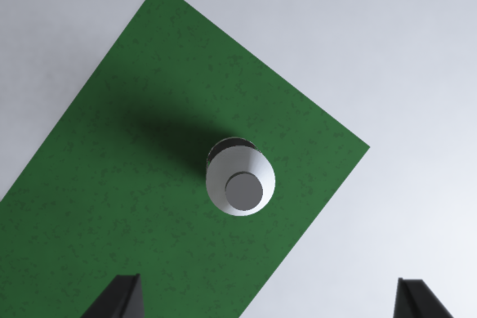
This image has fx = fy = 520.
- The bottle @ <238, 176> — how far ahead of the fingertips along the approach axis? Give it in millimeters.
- 255 mm
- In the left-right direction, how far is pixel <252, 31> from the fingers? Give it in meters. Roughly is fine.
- 0.02 m to the left
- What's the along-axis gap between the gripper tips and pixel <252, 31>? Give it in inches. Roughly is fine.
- 17 in
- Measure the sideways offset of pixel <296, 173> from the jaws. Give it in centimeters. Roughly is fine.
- 3 cm to the right
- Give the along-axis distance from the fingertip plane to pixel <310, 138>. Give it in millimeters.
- 421 mm
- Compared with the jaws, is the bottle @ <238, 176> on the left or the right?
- Left
